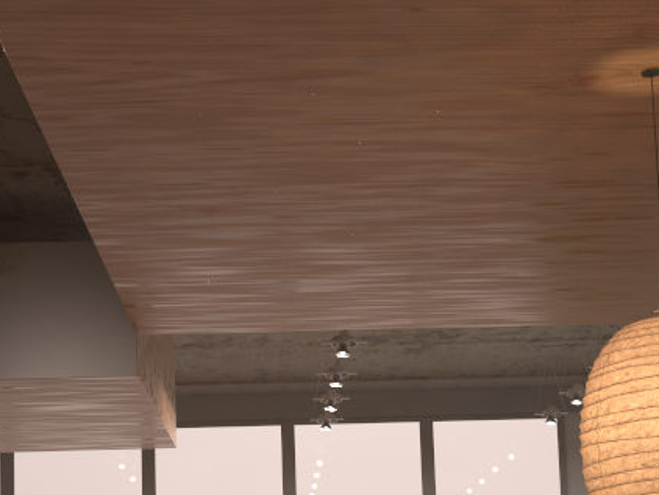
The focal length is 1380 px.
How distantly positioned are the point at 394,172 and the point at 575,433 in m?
6.64

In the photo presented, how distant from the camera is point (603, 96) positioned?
338cm

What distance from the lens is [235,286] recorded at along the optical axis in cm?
499

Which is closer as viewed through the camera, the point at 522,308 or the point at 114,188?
the point at 114,188

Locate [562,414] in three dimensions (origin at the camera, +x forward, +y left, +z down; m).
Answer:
(10.12, -1.73, 1.23)

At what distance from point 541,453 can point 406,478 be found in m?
1.01

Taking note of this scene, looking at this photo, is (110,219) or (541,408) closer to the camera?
(110,219)

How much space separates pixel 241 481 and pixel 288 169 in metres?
6.40

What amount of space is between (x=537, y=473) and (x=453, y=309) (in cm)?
488

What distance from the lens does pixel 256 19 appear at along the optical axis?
2.93 metres

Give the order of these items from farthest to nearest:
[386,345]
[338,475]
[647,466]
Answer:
[338,475] > [386,345] > [647,466]

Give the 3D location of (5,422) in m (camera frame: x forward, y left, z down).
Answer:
(6.65, 1.57, 0.84)

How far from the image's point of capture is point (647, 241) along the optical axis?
15.1ft

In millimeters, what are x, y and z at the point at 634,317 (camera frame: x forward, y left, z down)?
(5676, -1252, 288)

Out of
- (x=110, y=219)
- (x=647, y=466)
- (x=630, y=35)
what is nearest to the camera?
(x=647, y=466)

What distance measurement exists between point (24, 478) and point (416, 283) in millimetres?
5657

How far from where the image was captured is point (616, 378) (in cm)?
293

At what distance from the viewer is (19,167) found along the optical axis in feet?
18.1

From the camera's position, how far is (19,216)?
20.1ft

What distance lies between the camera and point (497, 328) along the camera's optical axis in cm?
858

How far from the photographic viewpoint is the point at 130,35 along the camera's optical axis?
9.77 ft

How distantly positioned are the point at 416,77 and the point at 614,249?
5.48 ft

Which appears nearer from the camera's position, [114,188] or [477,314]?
[114,188]
